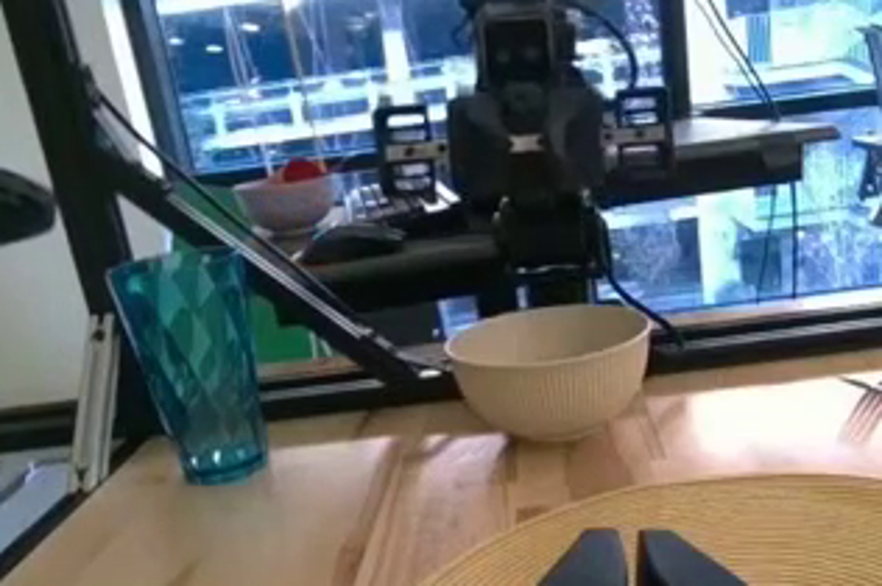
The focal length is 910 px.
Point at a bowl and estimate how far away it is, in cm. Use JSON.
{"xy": [545, 389], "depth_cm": 61.1}
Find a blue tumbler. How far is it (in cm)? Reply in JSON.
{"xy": [180, 291], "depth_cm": 61.0}
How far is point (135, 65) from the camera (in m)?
3.339
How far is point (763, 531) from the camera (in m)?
0.493
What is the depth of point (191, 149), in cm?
346.8
